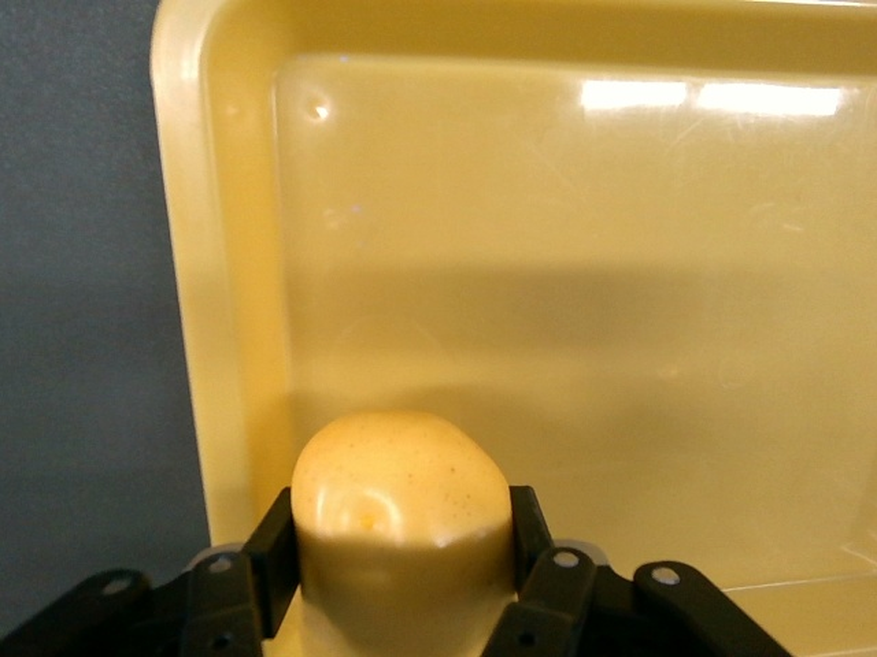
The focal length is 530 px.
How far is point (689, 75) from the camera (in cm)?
17.9
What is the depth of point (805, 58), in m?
0.177
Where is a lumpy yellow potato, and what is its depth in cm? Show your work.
Location: (403, 509)
Opposite edges: (298, 534), (510, 534)
Apparent span = 510 - 298 = 212 px
True span ~ 5.2 cm
Depth = focal length * true span / apparent span = 530 * 5.2 / 212 = 13.0 cm
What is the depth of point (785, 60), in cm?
17.8
